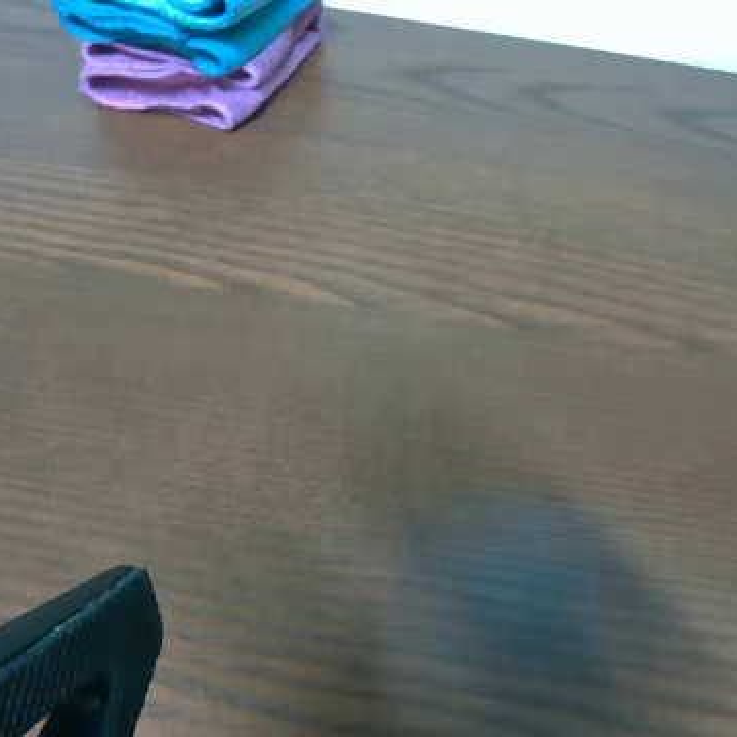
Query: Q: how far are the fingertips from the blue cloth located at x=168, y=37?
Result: The blue cloth located at x=168, y=37 is 38.3 centimeters away.
